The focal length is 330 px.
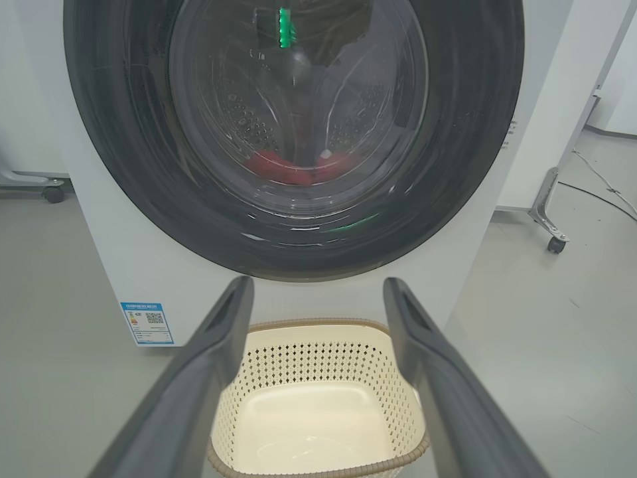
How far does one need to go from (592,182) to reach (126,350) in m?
2.116

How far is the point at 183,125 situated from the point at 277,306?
30.7 centimetres

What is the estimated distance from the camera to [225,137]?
44.9cm

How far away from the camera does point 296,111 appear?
44.8 centimetres

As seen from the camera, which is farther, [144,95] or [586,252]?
[586,252]

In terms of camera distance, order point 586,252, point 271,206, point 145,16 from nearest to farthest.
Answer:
1. point 145,16
2. point 271,206
3. point 586,252

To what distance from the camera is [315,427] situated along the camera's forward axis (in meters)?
0.502

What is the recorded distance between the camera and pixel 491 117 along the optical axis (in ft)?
1.171

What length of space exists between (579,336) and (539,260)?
0.306 meters

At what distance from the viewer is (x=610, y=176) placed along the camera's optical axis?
174.7cm

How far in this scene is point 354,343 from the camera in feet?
1.723

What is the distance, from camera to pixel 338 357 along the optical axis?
537mm

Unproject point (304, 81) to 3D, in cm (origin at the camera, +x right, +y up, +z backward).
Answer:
(-1.8, 20.6, -42.3)

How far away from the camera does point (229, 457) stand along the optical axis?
45.0 cm

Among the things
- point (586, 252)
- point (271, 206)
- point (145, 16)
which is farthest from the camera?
point (586, 252)

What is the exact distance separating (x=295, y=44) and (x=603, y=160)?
8.208ft

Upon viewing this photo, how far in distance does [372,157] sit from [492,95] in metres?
0.160

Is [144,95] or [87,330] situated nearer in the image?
[144,95]

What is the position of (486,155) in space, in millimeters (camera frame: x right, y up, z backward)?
(201, 100, -381)

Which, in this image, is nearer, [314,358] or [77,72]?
[77,72]

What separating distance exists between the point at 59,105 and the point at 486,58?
0.462 metres

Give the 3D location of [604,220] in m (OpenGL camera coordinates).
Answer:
(1.140, 0.072, -1.249)

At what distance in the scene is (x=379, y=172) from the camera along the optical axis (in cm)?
43.7
